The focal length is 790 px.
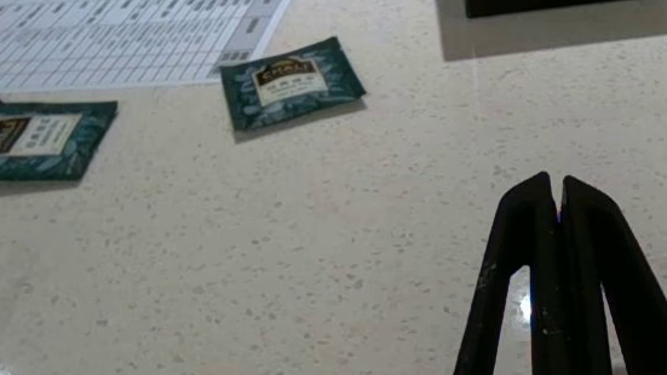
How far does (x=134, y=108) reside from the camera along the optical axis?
507 mm

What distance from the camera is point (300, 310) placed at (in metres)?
0.34

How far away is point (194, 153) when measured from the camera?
0.46 metres

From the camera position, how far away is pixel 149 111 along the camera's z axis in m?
0.50

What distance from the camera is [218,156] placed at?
44.8cm

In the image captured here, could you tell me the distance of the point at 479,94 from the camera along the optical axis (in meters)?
0.45

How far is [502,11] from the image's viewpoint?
51.5 centimetres

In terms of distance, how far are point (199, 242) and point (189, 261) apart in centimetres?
1.2

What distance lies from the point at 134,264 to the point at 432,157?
0.15 m

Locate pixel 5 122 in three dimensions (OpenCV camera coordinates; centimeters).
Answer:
(-18.1, -3.5, 49.6)

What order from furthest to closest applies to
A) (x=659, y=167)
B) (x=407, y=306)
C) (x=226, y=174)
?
1. (x=226, y=174)
2. (x=659, y=167)
3. (x=407, y=306)

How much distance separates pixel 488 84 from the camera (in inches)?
17.83

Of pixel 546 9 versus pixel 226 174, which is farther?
pixel 546 9

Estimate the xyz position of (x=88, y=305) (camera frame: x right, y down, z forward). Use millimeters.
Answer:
(-105, 53, 374)

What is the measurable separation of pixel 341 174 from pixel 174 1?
0.28 meters

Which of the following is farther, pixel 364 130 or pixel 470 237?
pixel 364 130

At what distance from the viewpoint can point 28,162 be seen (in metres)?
0.46

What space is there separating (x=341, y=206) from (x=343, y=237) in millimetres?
23

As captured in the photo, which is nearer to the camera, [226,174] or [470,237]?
[470,237]

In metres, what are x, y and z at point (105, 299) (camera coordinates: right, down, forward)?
(-0.098, 0.051, 0.375)

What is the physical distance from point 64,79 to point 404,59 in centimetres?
22.0

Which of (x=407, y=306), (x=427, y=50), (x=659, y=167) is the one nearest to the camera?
(x=407, y=306)

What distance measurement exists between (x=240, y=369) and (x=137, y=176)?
0.16m
